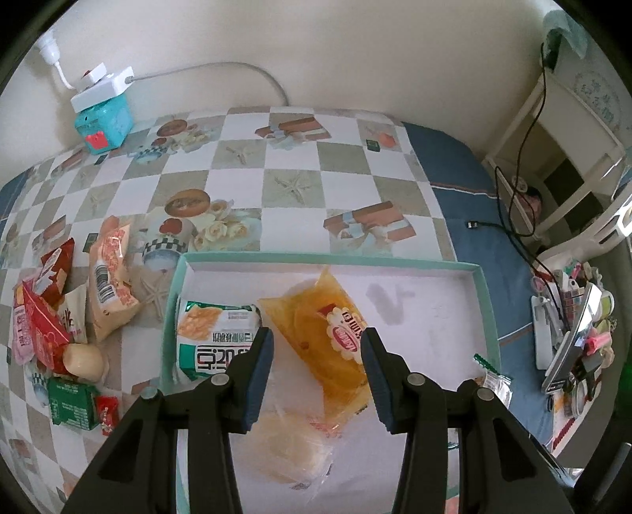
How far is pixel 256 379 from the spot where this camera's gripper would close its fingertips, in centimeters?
5.4

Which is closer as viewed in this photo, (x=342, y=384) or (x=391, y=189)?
(x=342, y=384)

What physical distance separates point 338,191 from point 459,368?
228mm

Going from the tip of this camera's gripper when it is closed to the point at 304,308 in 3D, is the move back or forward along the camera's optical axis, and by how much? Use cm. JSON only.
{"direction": "forward", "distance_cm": 3.0}

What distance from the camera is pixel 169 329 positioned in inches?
5.95

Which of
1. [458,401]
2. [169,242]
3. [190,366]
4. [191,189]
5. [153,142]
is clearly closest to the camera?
[458,401]

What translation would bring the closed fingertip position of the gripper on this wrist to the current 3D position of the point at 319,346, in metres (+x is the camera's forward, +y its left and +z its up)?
(0.020, -0.003, -0.013)

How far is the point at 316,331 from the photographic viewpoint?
0.153 metres

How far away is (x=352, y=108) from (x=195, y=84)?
26.4cm

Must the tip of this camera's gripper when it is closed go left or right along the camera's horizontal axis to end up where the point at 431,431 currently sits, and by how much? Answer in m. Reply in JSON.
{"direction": "right", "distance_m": 0.033}

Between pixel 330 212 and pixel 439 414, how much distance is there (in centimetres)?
21.6

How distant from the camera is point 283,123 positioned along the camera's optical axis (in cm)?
29.7

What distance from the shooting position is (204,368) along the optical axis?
14.1 centimetres

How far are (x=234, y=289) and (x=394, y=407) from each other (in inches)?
6.35

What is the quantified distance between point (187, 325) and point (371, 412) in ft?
0.515

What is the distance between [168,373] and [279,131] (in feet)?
1.020

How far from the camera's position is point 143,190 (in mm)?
225

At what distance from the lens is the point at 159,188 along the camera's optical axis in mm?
229

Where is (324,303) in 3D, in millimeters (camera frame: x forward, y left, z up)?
(159, -6, -21)

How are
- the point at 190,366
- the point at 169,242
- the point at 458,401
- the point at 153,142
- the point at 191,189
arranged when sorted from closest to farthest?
the point at 458,401 → the point at 190,366 → the point at 169,242 → the point at 191,189 → the point at 153,142

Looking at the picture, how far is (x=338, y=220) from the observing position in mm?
242

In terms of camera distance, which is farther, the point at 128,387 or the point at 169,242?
the point at 169,242

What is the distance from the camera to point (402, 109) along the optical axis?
0.344m

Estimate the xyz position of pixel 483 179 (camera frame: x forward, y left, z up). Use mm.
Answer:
(341, -308, 168)

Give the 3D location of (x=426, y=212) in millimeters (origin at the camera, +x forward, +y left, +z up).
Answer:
(269, -136, 72)

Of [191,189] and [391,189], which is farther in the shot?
[391,189]

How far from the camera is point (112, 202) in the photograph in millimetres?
212
